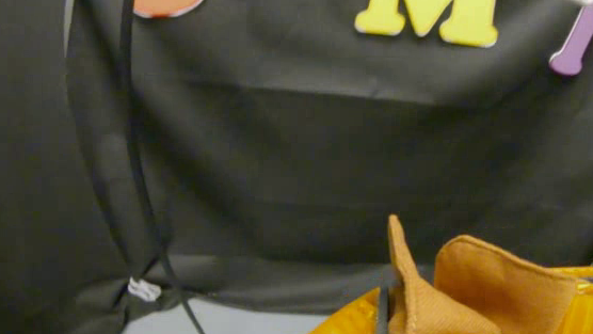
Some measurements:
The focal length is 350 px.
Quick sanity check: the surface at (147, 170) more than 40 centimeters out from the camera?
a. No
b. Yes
b
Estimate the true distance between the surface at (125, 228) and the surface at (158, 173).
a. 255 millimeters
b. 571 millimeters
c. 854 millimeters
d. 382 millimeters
a
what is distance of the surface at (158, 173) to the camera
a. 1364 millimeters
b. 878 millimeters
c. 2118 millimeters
b
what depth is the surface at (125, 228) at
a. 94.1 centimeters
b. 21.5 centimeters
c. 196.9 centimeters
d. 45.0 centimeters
a
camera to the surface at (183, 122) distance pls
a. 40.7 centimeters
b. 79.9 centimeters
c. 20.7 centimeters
b
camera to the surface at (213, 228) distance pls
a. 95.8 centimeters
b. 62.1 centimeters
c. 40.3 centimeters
a
